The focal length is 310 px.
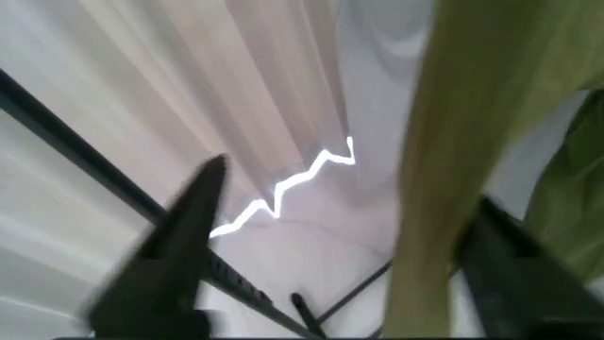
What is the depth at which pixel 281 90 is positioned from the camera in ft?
3.655

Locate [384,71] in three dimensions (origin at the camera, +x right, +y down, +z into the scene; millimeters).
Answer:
(163, -188, 570)

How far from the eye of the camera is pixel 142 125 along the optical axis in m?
0.921

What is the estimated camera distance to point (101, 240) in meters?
1.065

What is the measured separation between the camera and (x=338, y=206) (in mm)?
1284

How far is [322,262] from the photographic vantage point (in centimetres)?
115.6

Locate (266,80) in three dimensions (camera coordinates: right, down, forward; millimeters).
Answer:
(-109, -315, 1058)

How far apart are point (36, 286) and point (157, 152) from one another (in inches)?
23.39

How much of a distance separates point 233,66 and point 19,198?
0.714 meters

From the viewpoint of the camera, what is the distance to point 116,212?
97.0 centimetres

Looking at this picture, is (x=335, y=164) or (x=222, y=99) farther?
(x=335, y=164)

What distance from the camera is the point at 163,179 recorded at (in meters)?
1.082

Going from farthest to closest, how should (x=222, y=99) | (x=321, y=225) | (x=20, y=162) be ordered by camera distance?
(x=321, y=225)
(x=222, y=99)
(x=20, y=162)

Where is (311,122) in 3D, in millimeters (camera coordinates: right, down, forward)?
(59, -208, 1297)

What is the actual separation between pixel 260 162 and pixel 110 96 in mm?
591

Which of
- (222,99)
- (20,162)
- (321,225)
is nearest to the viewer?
(20,162)

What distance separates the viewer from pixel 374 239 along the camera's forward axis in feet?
3.775

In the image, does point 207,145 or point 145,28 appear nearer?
point 145,28

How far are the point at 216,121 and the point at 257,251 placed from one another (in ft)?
1.860

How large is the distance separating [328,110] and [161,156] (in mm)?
679

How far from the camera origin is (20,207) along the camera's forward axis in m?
0.861

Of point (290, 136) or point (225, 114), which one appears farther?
point (290, 136)

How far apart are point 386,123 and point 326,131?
27.70 inches
